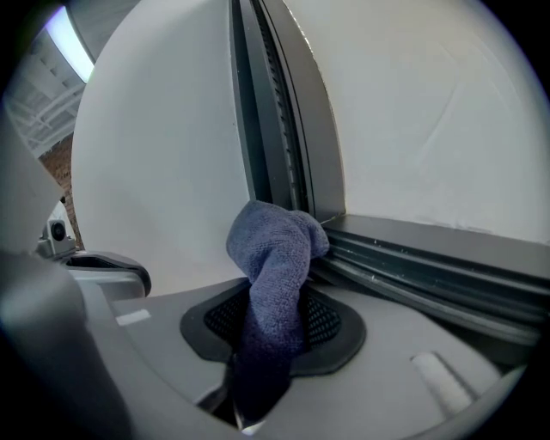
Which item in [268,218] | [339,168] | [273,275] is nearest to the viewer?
[273,275]

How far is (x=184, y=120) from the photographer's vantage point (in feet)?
0.434

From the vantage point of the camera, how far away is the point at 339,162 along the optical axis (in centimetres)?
13.9

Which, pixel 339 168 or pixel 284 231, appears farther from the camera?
pixel 339 168

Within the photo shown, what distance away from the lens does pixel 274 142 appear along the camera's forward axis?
116 millimetres

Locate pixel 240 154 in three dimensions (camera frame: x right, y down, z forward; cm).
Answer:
(-5.0, -9.0, 17.0)

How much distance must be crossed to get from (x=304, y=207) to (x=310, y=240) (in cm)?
3.6

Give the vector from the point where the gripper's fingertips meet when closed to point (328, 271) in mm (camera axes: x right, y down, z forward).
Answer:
(57, -2, 6)

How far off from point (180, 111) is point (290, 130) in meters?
0.165

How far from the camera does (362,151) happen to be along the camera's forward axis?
0.378ft

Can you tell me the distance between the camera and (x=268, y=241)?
0.093 m

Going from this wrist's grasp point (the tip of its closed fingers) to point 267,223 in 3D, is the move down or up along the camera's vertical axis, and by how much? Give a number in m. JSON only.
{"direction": "up", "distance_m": 0.049}

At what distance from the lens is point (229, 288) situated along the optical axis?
83mm

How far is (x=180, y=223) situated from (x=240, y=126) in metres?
0.153

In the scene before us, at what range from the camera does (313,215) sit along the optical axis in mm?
129

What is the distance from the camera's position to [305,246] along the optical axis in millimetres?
95

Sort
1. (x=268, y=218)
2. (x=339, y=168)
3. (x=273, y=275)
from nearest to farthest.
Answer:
(x=273, y=275) < (x=268, y=218) < (x=339, y=168)

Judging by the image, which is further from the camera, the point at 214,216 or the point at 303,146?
the point at 214,216

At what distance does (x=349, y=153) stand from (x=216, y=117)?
0.184 m

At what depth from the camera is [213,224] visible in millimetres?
173

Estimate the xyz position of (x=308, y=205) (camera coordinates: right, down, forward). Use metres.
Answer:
(0.032, -0.012, 0.125)

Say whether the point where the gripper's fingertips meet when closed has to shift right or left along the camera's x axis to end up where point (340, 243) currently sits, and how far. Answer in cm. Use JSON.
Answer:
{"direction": "right", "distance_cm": 6.0}

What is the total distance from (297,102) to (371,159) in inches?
3.72

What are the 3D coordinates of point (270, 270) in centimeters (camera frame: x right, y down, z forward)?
(-0.4, 3.4, 8.1)

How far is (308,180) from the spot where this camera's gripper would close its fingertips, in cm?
9.8

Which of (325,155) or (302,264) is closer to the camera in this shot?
(302,264)

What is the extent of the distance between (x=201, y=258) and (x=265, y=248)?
0.135 m
